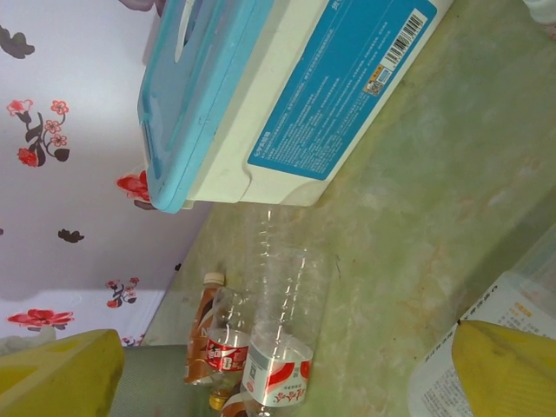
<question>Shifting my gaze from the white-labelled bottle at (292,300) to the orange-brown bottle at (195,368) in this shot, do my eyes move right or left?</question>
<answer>Left</answer>
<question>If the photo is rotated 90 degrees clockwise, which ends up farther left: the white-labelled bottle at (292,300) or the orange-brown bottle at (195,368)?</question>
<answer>The orange-brown bottle</answer>
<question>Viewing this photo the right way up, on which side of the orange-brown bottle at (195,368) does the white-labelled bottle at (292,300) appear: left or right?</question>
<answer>Right</answer>
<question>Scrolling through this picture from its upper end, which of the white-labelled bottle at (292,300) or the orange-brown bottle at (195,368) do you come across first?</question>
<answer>The white-labelled bottle</answer>
